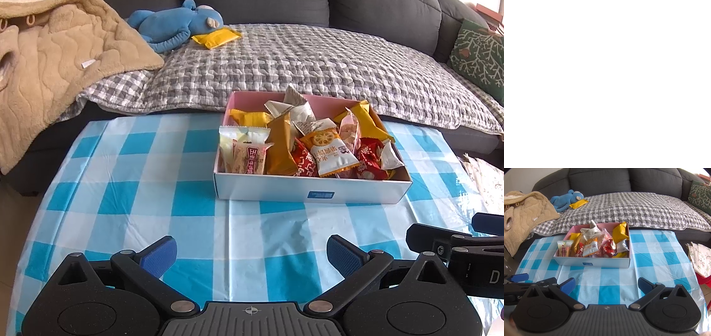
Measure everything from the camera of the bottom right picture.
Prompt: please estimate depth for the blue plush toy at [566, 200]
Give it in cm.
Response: 61.3 cm from the camera.

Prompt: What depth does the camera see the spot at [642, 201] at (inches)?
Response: The depth is 19.1 in.

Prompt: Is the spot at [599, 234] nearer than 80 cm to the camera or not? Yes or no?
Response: Yes.

